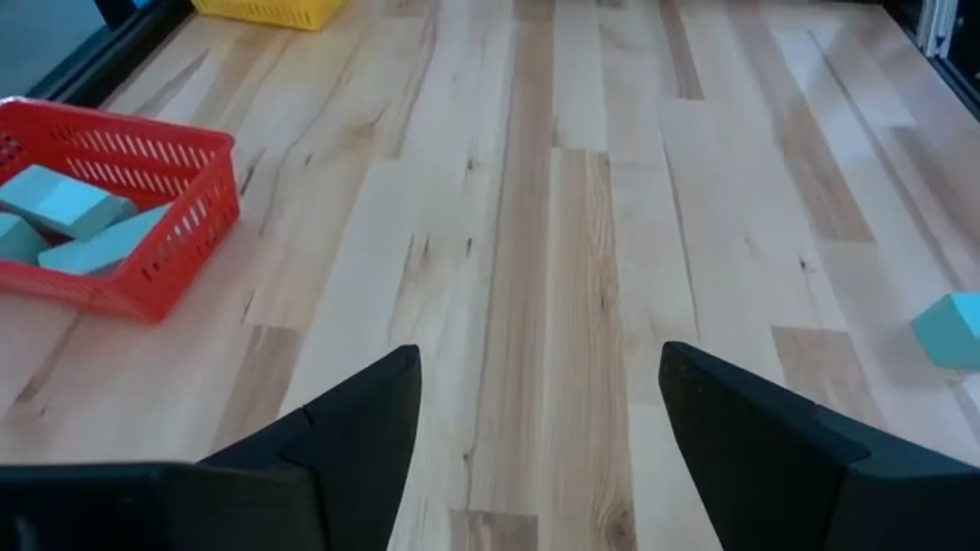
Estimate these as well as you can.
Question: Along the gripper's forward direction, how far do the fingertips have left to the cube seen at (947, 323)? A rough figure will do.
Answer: 150mm

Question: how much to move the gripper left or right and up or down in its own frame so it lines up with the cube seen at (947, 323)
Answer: right by 237mm and down by 59mm

